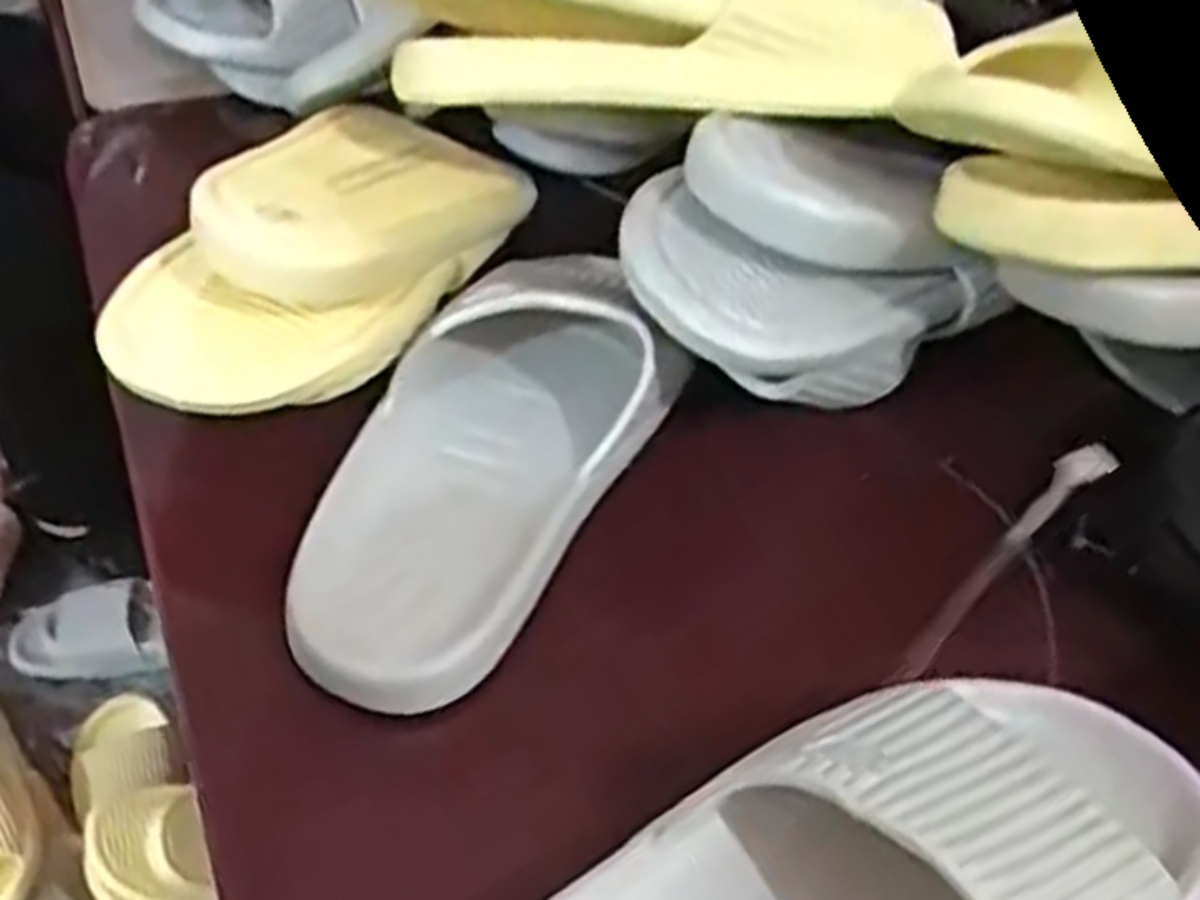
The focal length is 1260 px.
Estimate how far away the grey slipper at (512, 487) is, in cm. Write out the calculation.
Edges: (617, 266), (329, 693)
Actual size across the line of sight ≈ 19.7 cm
Size in pixels = √((617 − 329)² + (693 − 266)²) = 515 px
Depth = focal length × actual size / size in pixels = 1260 × 19.7 / 515 = 48.2 cm
